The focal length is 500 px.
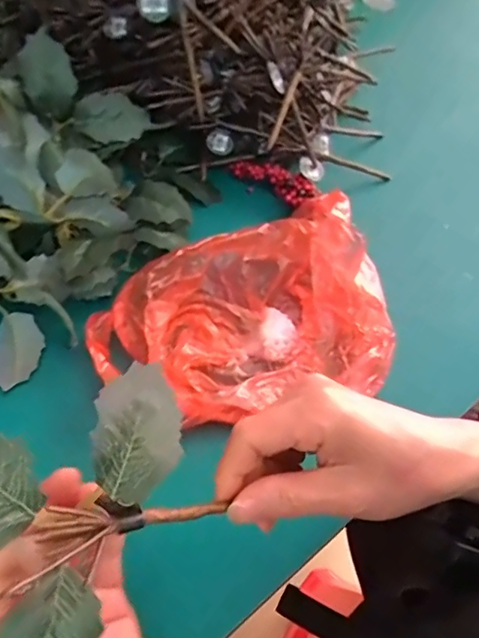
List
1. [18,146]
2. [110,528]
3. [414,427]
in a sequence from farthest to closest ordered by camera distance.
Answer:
[18,146] > [414,427] > [110,528]

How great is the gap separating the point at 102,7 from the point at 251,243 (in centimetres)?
23.1

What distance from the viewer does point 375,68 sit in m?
1.085

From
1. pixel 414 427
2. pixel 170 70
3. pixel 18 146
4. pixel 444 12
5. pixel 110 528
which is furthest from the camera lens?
pixel 444 12

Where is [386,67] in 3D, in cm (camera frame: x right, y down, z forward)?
(30.3, -52.0, 104.1)

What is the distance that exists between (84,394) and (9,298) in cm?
9.3

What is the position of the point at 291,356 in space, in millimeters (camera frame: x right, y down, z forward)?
(40, 28, 383)

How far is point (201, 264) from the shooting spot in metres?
0.390

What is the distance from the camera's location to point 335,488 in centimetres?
23.1

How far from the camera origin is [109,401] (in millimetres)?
211

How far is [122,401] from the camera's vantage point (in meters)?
0.215

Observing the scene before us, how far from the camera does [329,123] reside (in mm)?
480

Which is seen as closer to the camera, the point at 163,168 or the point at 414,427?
the point at 414,427

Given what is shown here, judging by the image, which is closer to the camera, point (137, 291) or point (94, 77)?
point (137, 291)

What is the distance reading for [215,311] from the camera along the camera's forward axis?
399 mm

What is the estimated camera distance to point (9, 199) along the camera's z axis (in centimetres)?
38.9

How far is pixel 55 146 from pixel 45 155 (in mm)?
11

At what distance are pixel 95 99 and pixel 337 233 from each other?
0.223 metres

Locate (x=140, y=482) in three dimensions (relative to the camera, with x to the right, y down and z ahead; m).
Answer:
(-0.041, 0.067, 0.207)

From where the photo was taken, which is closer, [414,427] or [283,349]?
[414,427]

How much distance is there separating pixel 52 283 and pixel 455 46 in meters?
0.740

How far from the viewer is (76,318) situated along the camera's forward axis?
398 mm

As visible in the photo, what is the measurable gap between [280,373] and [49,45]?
0.305 m
